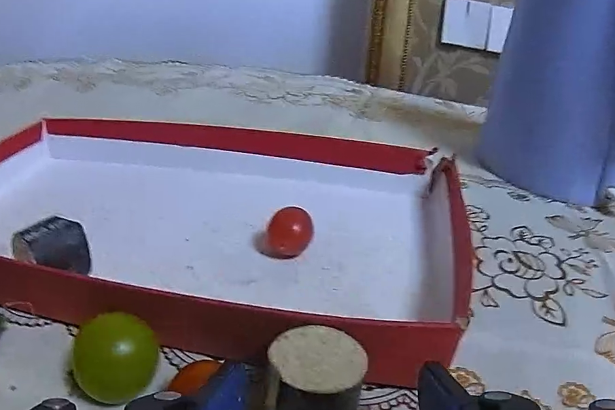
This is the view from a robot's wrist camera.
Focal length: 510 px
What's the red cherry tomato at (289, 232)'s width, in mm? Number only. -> 25
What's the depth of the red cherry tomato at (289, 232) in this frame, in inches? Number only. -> 10.7
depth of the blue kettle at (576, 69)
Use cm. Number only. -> 35.6
